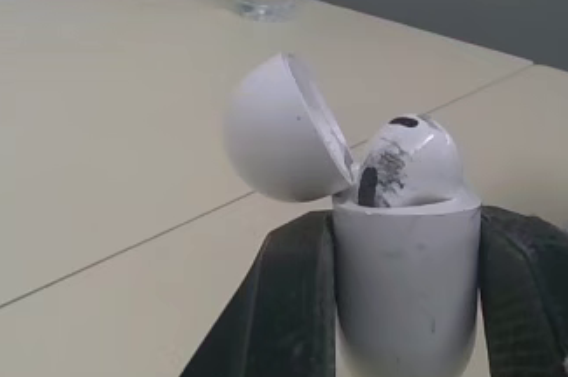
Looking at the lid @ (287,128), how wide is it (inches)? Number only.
0.6
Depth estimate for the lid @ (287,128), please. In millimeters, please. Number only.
89
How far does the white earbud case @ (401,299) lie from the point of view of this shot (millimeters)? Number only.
87
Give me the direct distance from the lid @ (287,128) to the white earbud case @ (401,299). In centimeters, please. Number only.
2.6
